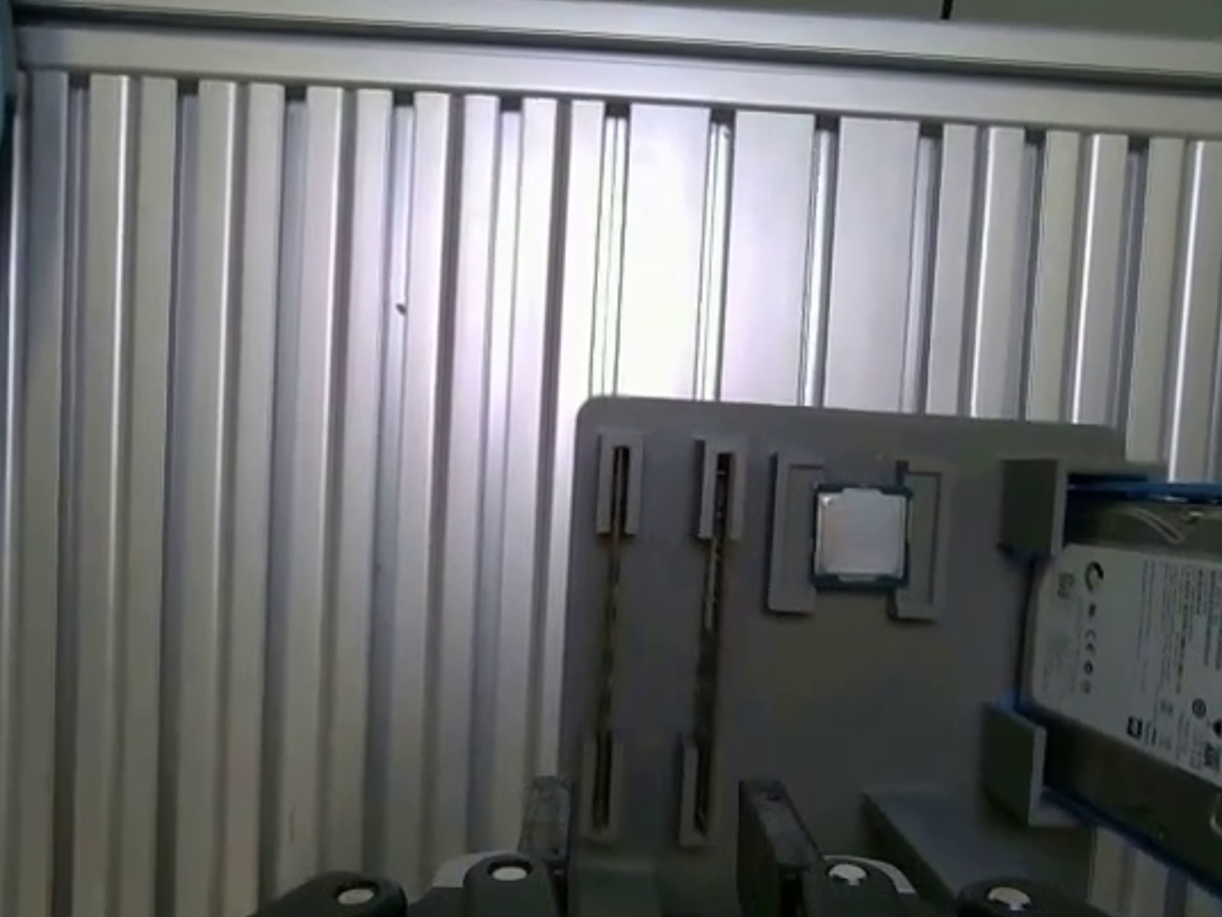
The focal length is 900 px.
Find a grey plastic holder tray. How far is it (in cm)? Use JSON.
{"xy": [853, 692], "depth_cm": 33.7}
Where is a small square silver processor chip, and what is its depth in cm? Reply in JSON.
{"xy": [858, 516], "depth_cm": 32.3}
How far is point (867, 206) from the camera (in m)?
0.335
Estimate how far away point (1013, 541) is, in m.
0.324
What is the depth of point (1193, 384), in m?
0.341
